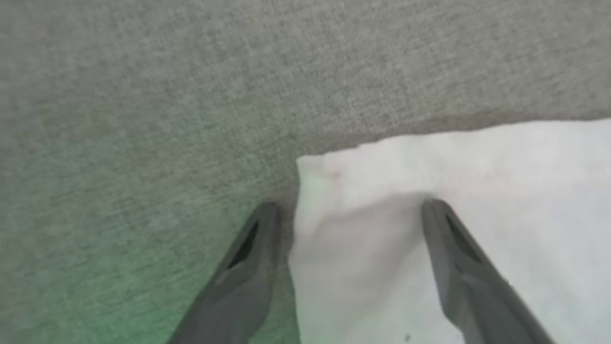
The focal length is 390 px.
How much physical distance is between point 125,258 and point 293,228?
0.043 m

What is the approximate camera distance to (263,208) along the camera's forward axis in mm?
102

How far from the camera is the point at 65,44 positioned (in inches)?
4.33

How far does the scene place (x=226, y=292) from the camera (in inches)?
2.96

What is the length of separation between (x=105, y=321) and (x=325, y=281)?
0.185 feet

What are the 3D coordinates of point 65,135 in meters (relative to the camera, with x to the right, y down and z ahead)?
(-0.062, -0.010, 0.109)

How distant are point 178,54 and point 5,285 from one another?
0.073 m

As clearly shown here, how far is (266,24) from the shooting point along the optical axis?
11.2 cm

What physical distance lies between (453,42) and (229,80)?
67 millimetres

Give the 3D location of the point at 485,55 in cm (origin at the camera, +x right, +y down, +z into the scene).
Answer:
(5.5, -3.6, 11.4)

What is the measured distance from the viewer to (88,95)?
10.9 centimetres

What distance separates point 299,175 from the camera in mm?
110

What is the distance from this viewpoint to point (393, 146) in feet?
0.358

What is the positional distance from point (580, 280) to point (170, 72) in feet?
0.425

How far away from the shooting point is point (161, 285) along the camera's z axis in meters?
0.108

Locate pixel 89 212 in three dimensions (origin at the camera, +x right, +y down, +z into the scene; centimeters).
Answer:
(-5.5, 1.0, 10.8)

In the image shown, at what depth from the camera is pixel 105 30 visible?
0.110 metres

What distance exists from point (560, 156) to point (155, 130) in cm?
11.5
